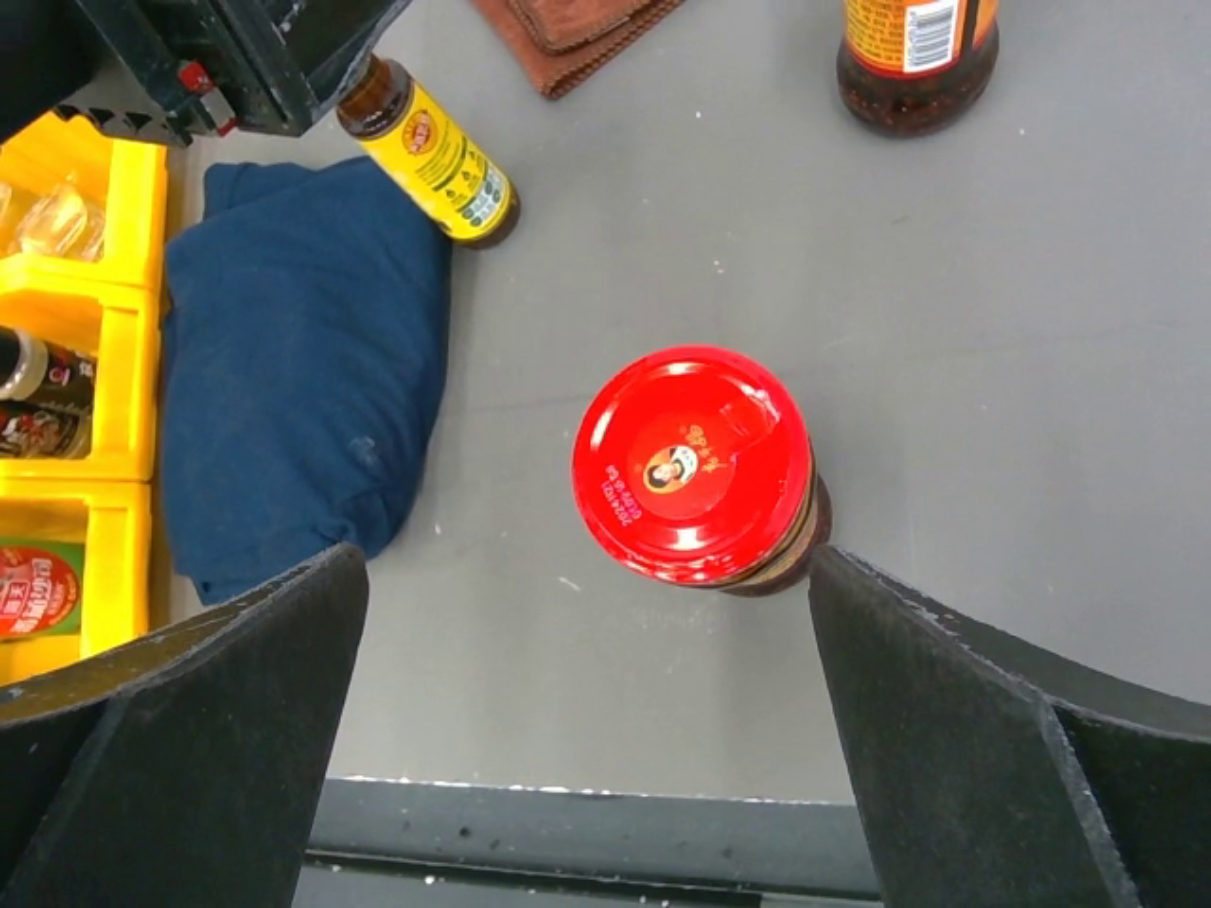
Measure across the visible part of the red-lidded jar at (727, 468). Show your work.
True size ≈ 6.4 cm
Edge pixels: (583, 515), (808, 443)
Apparent size = √((808 - 583)² + (515 - 443)²) = 236 px
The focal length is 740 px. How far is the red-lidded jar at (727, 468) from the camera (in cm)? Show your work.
Depth = focal length × true size / apparent size = 740 × 6.4 / 236 = 20.1 cm
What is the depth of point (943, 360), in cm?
31.2
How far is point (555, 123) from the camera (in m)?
0.405
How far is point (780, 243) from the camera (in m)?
0.347
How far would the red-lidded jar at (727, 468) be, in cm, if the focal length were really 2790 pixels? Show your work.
Depth = focal length × true size / apparent size = 2790 × 6.4 / 236 = 75.7 cm
